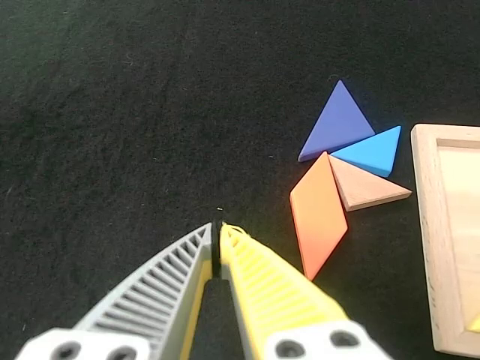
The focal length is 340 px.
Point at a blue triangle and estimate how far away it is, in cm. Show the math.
Pixel: (372, 151)
Edge pixels: (365, 139), (380, 176)
Apparent size = sqrt((380 - 365)^2 + (176 - 139)^2) = 40 px
Real size ≈ 2.3 cm
Distance = focal length * real size / apparent size = 340 * 2.3 / 40 = 19.5 cm
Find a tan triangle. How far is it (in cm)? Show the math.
Pixel: (364, 188)
Edge pixels: (354, 210), (370, 173)
Apparent size = sqrt((370 - 354)^2 + (210 - 173)^2) = 40 px
Real size ≈ 2.2 cm
Distance = focal length * real size / apparent size = 340 * 2.2 / 40 = 18.7 cm
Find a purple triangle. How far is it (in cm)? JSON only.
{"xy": [340, 121], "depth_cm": 20.2}
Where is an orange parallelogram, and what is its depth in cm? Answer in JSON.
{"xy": [319, 214], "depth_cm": 17.2}
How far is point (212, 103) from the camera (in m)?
0.23
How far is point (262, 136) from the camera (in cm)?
21.0
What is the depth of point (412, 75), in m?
0.22
